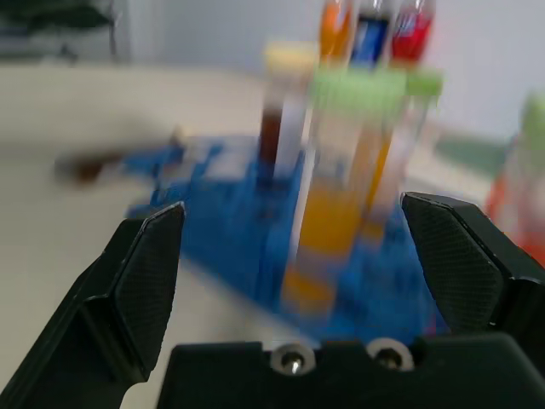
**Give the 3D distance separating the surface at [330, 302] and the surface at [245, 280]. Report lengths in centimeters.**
4.2 cm

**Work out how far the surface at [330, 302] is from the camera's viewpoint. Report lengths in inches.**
6.0 in

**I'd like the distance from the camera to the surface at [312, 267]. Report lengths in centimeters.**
14.6 cm

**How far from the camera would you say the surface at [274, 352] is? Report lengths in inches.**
2.1 in

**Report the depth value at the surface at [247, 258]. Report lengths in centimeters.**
16.1 cm

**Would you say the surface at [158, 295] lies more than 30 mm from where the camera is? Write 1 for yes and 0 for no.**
1

